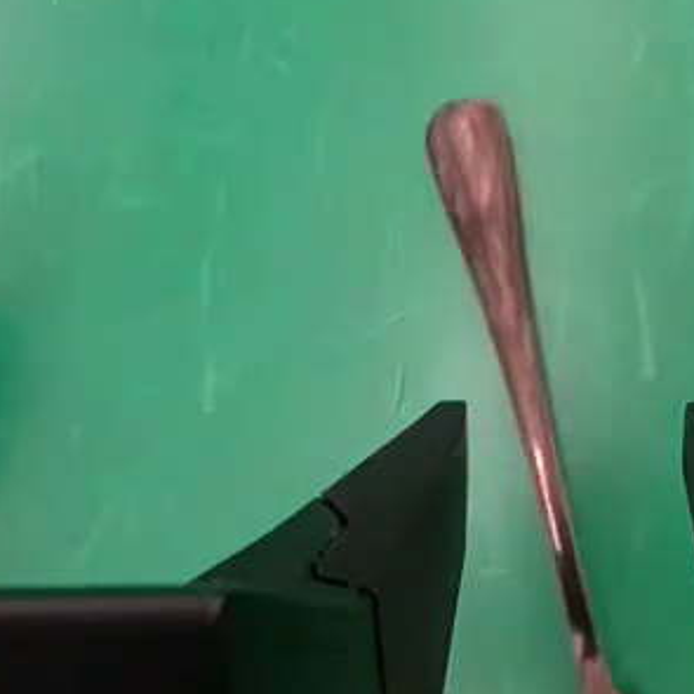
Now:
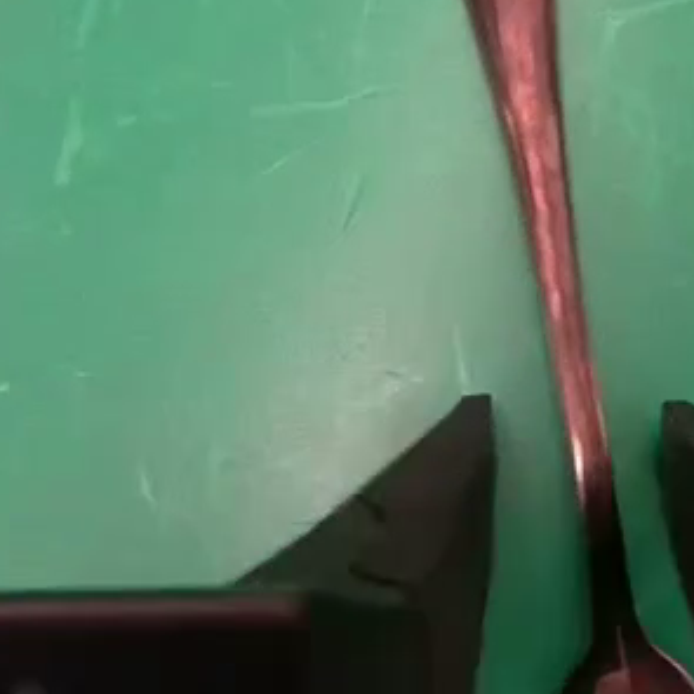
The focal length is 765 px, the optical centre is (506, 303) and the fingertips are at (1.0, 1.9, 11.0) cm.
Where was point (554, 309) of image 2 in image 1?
[538, 464]
